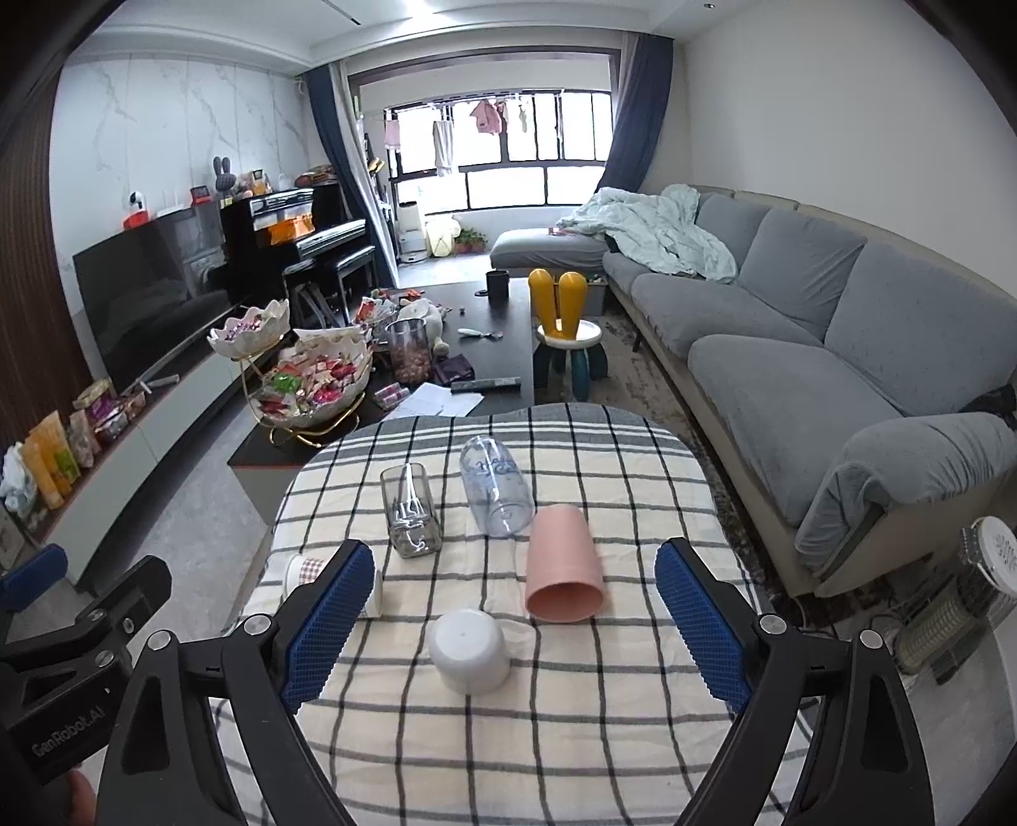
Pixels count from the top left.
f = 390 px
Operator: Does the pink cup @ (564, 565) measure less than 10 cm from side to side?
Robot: Yes.
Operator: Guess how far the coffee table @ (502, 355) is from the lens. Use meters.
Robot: Looks like 1.035 m.
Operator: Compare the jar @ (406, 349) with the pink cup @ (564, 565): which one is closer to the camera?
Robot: The pink cup, it seems.
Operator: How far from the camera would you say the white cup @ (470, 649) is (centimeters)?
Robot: Looks like 27.7 cm.
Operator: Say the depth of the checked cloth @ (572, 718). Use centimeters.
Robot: The checked cloth @ (572, 718) sits about 27.2 cm away.
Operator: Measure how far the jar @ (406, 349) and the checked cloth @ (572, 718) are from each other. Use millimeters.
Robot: Around 814 mm, point to point.
